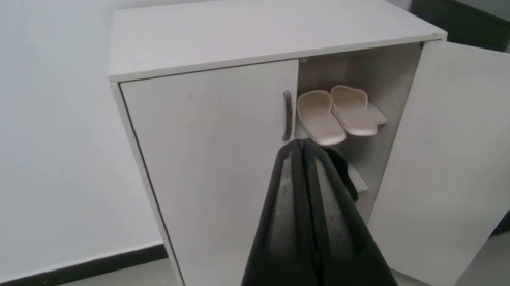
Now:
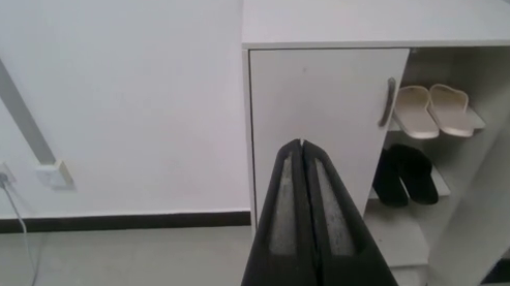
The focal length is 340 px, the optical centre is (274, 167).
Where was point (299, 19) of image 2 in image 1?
[176, 38]
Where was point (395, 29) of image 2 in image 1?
[280, 40]
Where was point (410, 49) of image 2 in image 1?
[298, 59]
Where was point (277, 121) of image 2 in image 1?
[172, 153]
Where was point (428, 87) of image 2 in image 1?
[329, 89]
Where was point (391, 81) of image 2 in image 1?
[286, 93]
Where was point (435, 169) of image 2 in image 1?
[351, 167]
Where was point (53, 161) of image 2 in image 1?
out of view
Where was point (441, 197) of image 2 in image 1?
[360, 194]
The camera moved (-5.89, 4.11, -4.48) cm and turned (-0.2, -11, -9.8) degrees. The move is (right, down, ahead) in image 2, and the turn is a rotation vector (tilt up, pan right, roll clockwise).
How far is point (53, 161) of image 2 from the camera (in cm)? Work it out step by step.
In image 1: out of view, so can't triangulate
Estimated depth ≈ 104.3 cm
